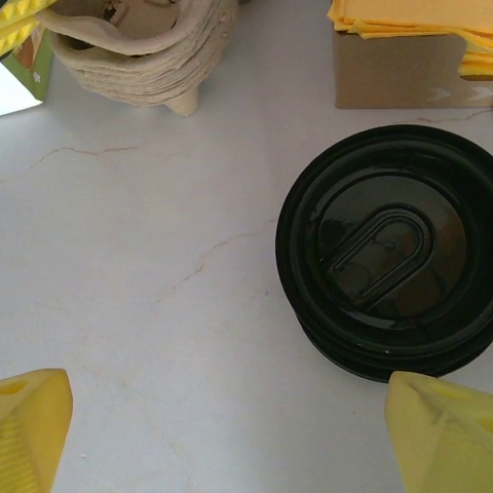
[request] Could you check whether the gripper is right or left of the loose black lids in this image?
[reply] Left
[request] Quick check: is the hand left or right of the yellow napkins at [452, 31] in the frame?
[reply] Left
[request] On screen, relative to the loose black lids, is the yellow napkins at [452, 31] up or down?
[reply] Up
